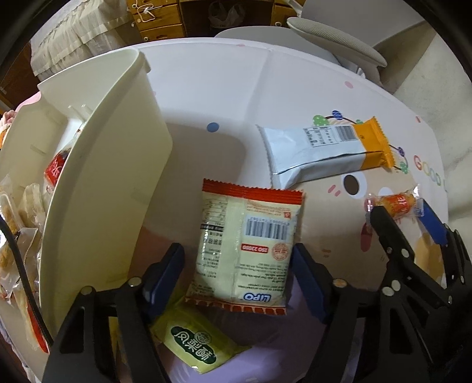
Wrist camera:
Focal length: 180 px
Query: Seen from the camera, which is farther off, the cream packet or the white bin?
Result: the cream packet
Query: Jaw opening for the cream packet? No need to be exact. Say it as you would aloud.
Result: six centimetres
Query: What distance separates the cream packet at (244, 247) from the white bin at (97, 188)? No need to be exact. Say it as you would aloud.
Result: nine centimetres
